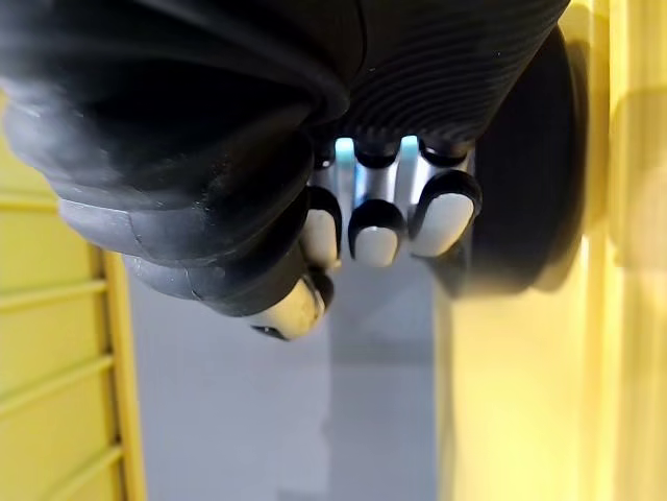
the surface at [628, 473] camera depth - 14.3 centimetres
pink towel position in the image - Can't see any pink towel
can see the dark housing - Yep
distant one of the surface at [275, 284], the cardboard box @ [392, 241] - Not in the image
